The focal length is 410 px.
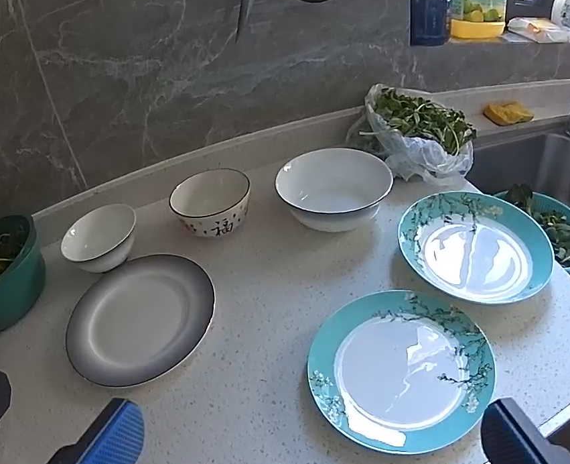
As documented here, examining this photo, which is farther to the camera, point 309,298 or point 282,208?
point 282,208

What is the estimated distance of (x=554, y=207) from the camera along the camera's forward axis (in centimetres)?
78.0

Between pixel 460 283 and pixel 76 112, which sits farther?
pixel 76 112

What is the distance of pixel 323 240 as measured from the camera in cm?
52.4

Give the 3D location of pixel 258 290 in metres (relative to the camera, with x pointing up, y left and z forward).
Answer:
(-0.068, 0.031, 0.473)

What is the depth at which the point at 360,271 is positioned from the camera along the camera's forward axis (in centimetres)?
47.5

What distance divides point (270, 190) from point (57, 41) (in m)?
0.389

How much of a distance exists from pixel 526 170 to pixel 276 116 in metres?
0.649

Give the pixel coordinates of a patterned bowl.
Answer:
[209,203]

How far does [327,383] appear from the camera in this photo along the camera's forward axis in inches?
14.15

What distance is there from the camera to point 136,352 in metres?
0.422

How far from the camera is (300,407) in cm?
35.5

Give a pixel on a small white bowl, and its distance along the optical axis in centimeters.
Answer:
(99, 237), 55.8 centimeters

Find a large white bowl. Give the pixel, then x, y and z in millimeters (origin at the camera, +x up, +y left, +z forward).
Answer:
(333,188), at (64, -72, 602)

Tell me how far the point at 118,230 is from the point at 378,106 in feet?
1.473

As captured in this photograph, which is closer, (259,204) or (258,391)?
(258,391)

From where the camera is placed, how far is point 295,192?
0.581 meters

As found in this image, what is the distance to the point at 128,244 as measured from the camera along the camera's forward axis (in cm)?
52.1

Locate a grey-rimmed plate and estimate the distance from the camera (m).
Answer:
(140, 327), 0.449 m

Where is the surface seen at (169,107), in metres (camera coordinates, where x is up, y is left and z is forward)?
(0.188, 0.172, 0.578)

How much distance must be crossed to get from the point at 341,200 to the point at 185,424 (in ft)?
1.204
